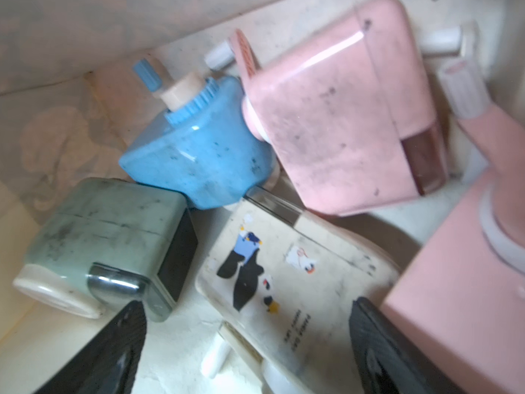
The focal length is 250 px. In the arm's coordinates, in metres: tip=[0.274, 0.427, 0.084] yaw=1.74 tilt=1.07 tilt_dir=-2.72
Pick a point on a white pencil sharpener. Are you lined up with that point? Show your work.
White pencil sharpener: pixel (287, 281)
Where the gripper would land if lowered straight down: (273, 317)
Offset right in the picture ≈ 0.007 m
Offset up in the picture ≈ 0.014 m
Picture right, in the arm's axes = (cos(yaw), sin(yaw)) = (cos(1.74), sin(1.74)) = (-0.168, 0.986)
Picture up, in the arm's axes = (-sin(yaw), cos(yaw)) = (-0.986, -0.168)
Move = offset right × picture right + offset up × picture up = 0.007 × (-0.168, 0.986) + 0.014 × (-0.986, -0.168) = (-0.015, 0.005) m
New position = tip + move = (0.274, 0.427) + (-0.015, 0.005) = (0.259, 0.432) m
Length of the move = √((-0.015)² + 0.005²) = 0.016 m
Lined up (within 0.02 m)? 0.016 < 0.02, so yes
